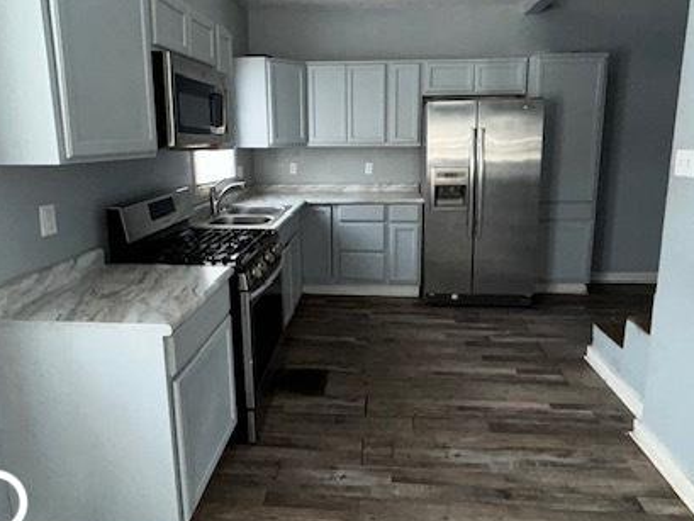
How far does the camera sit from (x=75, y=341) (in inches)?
57.9

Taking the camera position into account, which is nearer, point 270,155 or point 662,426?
point 662,426

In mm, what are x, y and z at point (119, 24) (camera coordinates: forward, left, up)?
(1571, 833, 869)

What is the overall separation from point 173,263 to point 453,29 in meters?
3.50

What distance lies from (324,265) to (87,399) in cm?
271

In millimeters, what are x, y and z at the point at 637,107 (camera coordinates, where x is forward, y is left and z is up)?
(4081, -2695, 1436)

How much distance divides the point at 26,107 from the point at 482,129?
10.3 feet

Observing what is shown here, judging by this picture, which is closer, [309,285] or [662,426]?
[662,426]

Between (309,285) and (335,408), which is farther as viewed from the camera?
(309,285)

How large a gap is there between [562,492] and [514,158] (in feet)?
8.23

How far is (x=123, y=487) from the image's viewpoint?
5.25 feet

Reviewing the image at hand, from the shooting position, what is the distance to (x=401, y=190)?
4.38 meters

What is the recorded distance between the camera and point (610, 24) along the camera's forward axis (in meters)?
3.92

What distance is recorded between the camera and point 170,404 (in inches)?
59.1

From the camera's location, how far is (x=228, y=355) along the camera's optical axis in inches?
78.8

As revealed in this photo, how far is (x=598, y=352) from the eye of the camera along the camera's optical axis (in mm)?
2963

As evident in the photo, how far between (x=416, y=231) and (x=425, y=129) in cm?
89

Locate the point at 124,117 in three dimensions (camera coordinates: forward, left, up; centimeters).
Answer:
(164, 83, 54)

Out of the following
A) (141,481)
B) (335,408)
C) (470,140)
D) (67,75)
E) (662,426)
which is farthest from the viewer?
(470,140)

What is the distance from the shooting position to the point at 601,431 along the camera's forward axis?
7.73 ft

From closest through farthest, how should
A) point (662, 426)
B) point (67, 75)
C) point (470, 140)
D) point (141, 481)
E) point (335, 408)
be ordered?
point (67, 75), point (141, 481), point (662, 426), point (335, 408), point (470, 140)

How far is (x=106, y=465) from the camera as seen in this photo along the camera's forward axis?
1.59 meters

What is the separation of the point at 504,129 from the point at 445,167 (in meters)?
0.56
